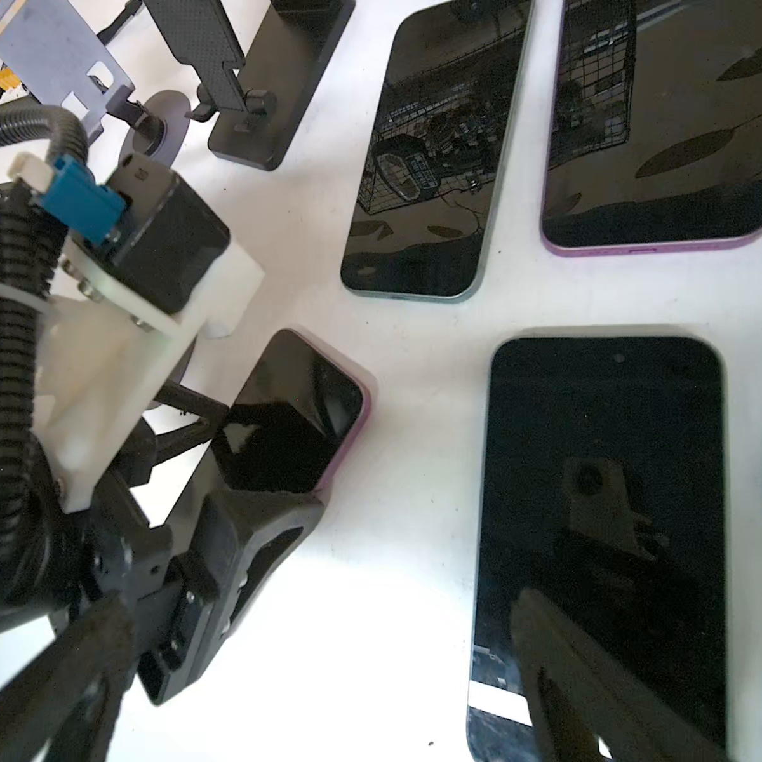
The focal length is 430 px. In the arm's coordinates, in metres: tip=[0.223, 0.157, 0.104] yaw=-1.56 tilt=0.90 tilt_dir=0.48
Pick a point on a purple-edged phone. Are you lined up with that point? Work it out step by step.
Purple-edged phone: at (297, 414)
Going straight down, the gripper lands at: (436, 566)
Gap right in the image: about -0.064 m
Gap up in the image: about 0.066 m
Image right, in the arm's axes = (cos(yaw), sin(yaw)) = (cos(-1.56), sin(-1.56)) = (0.011, -1.000)
Image up, in the arm's axes = (-sin(yaw), cos(yaw)) = (1.000, 0.011)
Move = gap right * image right + gap up * image up = -0.064 * (0.011, -1.000) + 0.066 * (1.000, 0.011) = (0.065, 0.065) m
New position = tip + move = (0.223, 0.157) + (0.065, 0.065) = (0.288, 0.222) m
Distance to move = sqrt(0.065^2 + 0.065^2) = 0.092 m
Lined up (within 0.02 m)? 0.092 >= 0.02, so no
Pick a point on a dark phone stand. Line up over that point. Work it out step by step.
Dark phone stand: at (259, 99)
Going straight down, the gripper lands at: (436, 566)
Gap right in the image: about -0.073 m
Gap up in the image: about 0.236 m
Image right, in the arm's axes = (cos(yaw), sin(yaw)) = (cos(-1.56), sin(-1.56)) = (0.011, -1.000)
Image up, in the arm's axes = (-sin(yaw), cos(yaw)) = (1.000, 0.011)
Move = gap right * image right + gap up * image up = -0.073 * (0.011, -1.000) + 0.236 * (1.000, 0.011) = (0.235, 0.076) m
New position = tip + move = (0.223, 0.157) + (0.235, 0.076) = (0.458, 0.233) m
Distance to move = sqrt(0.235^2 + 0.076^2) = 0.247 m
Lined up already (within 0.02 m)? 0.247 >= 0.02, so no
